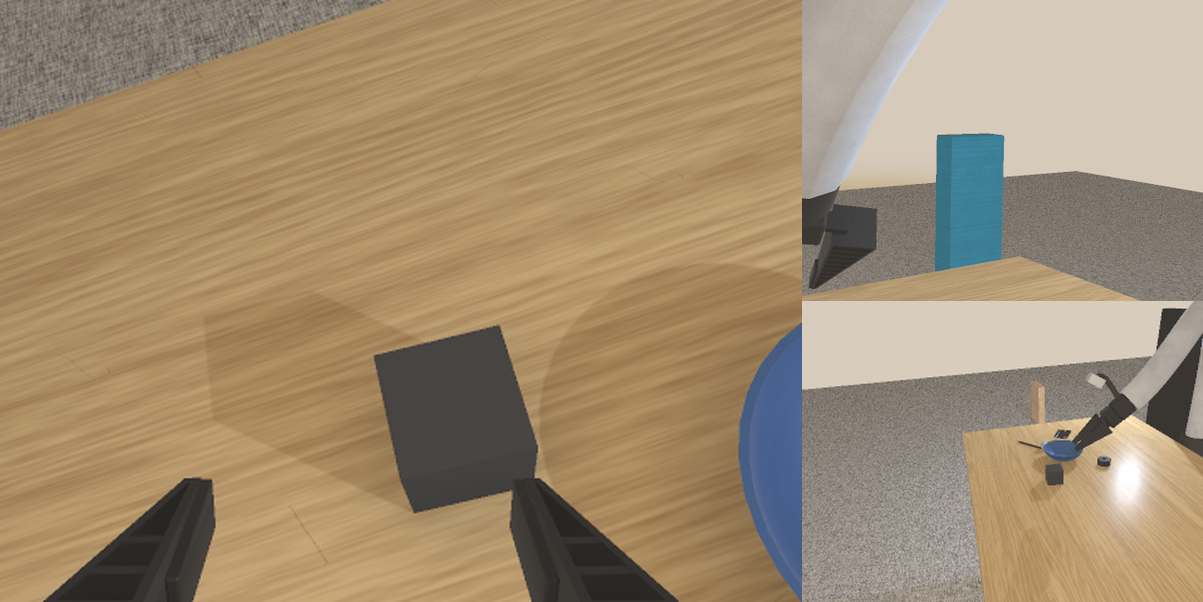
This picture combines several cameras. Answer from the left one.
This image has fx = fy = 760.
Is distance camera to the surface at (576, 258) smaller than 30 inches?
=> yes
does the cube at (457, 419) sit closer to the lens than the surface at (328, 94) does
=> yes
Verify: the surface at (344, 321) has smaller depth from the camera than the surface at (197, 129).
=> yes
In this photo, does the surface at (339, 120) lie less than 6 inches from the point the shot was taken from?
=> no
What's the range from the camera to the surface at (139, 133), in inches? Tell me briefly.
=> It's roughly 15.0 inches from the lens.
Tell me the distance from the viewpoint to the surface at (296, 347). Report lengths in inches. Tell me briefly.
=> 12.3 inches from the camera.
